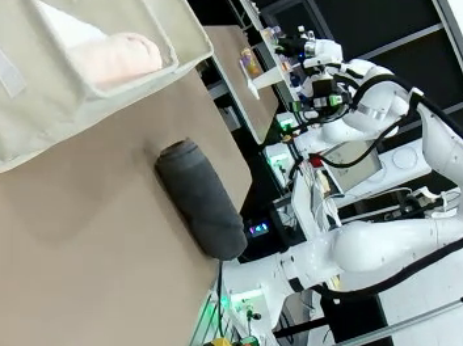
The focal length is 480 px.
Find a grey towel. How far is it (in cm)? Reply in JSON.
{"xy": [205, 198], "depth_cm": 72.8}
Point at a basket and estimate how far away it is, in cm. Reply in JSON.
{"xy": [36, 36], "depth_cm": 34.9}
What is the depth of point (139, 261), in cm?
59.5
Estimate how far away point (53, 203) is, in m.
0.48
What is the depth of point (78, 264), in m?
0.49
